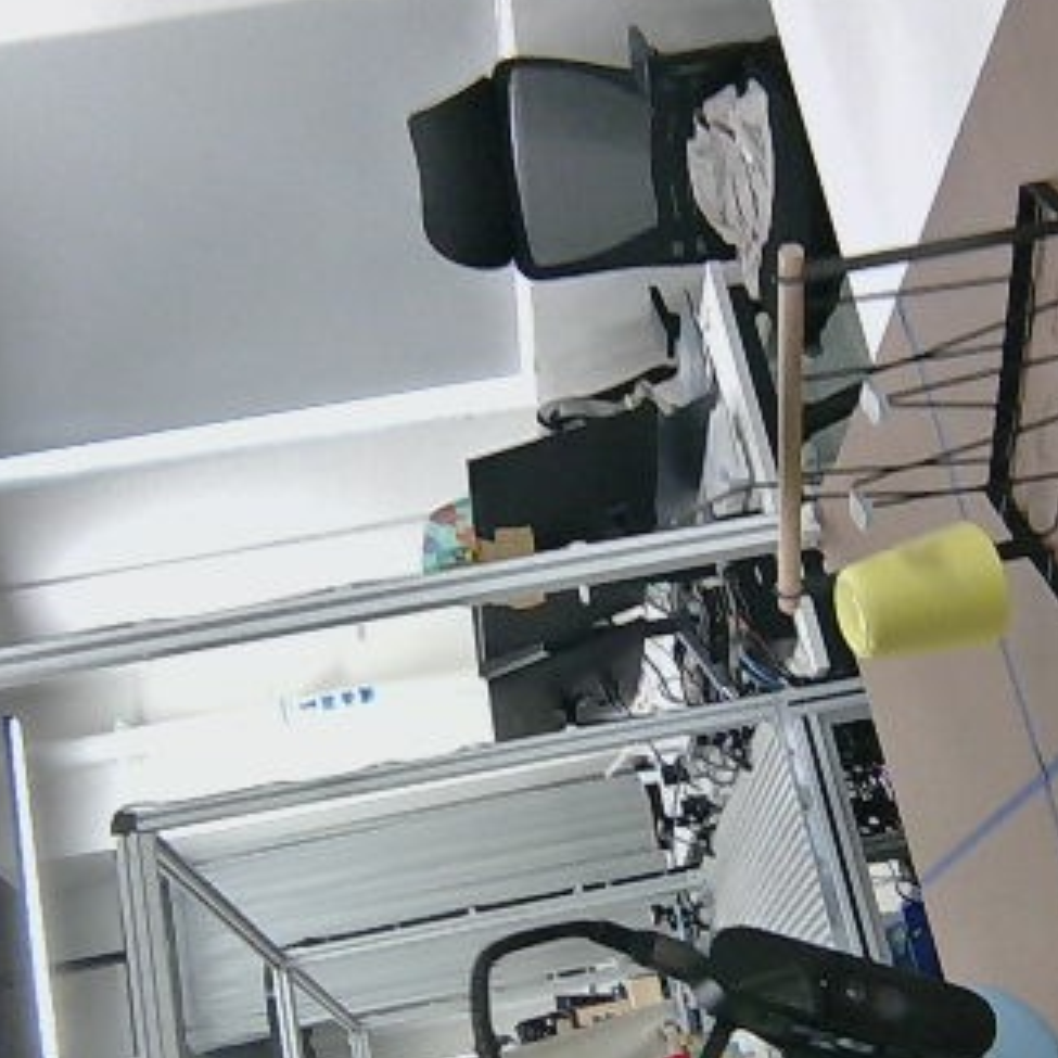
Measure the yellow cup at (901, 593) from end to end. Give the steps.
Real size ≈ 9.7 cm
Edges: (838, 603), (1002, 579)
Size in the image = √((1002 − 838)² + (603 − 579)²) = 166 px
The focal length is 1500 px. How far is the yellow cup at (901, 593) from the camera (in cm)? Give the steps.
Depth = focal length × real size ÷ size in the image = 1500 × 9.7 ÷ 166 = 87.7 cm
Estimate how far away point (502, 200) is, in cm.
334.1
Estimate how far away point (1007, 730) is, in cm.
114.1
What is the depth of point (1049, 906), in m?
1.125
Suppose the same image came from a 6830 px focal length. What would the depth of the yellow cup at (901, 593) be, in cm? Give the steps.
Depth = focal length × real size ÷ size in the image = 6830 × 9.7 ÷ 166 = 399.1 cm
